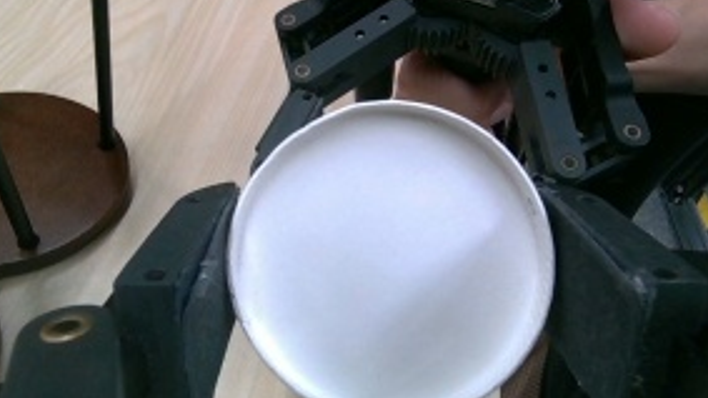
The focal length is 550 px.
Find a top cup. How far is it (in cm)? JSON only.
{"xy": [394, 246], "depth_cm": 8.7}
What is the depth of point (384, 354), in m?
0.09
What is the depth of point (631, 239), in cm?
7.9
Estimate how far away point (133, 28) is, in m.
0.36
